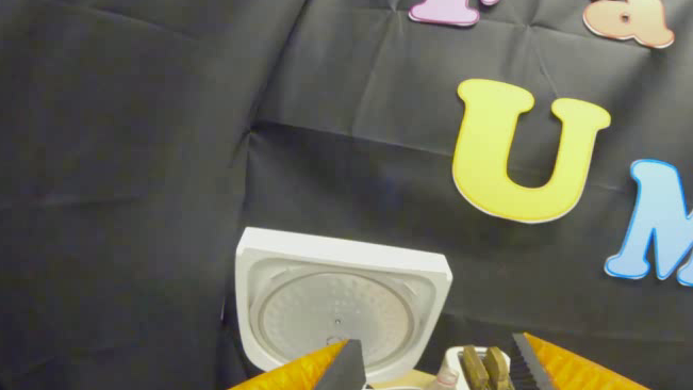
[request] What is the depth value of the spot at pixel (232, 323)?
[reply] About 97.7 cm from the camera.
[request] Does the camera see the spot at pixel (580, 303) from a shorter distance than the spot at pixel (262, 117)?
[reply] Yes.
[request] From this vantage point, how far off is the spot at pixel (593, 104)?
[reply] Depth: 59.1 cm.
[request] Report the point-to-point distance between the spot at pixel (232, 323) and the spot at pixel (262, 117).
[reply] Looks like 71.9 cm.
